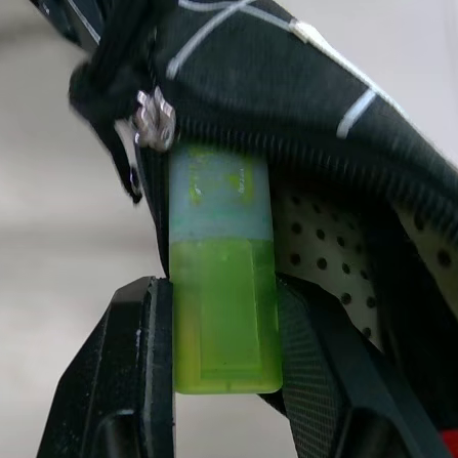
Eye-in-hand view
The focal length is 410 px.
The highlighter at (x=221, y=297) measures 0.9 in across.
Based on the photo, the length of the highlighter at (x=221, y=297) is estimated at 2.1 in.
